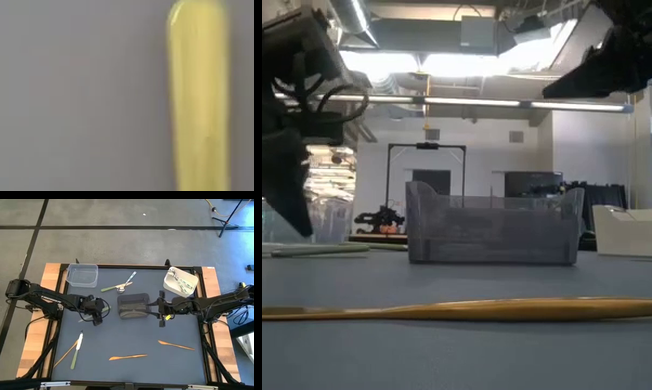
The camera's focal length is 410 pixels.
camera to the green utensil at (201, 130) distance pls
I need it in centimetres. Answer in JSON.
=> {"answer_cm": 12.3}
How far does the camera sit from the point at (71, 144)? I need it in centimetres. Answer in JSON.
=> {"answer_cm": 13.7}
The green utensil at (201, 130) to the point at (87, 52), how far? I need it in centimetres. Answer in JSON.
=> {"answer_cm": 4.8}
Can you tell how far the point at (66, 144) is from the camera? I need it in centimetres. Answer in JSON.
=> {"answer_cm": 13.7}
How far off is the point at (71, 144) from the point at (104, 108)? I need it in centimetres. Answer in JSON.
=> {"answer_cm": 1.6}
